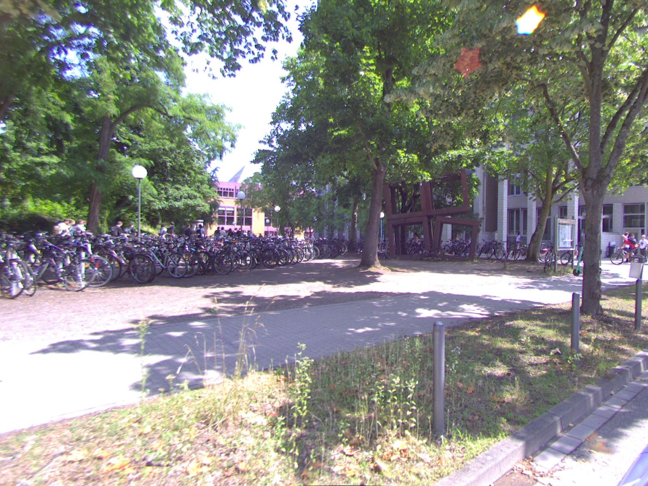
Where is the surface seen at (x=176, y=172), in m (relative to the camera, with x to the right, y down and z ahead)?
(-13.25, -6.14, 36.93)

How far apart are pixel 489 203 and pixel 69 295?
44.8 metres

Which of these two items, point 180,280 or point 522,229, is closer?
point 180,280

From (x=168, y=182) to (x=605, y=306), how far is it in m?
32.3

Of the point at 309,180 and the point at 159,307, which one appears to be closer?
the point at 159,307

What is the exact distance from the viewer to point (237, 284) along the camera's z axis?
979cm

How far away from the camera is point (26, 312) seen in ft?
21.1

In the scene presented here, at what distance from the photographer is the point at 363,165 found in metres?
14.7

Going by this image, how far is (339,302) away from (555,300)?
4.91m

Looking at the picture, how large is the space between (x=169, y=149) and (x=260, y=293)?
29326 millimetres

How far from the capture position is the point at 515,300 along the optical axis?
8548mm

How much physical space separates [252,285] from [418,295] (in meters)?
3.93

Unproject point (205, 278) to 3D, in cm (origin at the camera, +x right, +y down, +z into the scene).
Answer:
(-325, 93, 1123)

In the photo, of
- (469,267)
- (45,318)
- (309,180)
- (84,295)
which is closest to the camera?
(45,318)

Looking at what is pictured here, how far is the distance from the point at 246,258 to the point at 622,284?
12.4 meters

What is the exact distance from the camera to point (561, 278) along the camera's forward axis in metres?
13.3

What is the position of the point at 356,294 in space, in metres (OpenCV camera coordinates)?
(0.76, 1.13, 9.24)

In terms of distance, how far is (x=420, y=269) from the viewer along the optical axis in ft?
50.1

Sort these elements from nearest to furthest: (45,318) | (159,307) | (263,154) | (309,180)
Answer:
1. (45,318)
2. (159,307)
3. (309,180)
4. (263,154)

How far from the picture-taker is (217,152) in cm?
2665

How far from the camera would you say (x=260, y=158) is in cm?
3032

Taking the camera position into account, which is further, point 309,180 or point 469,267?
point 309,180

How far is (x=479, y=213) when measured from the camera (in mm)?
39135
